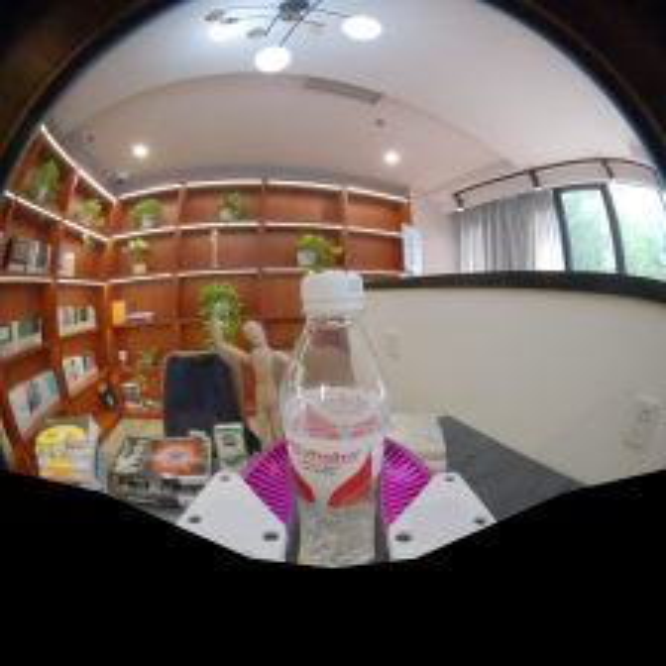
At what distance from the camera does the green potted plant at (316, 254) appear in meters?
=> 2.276 meters.
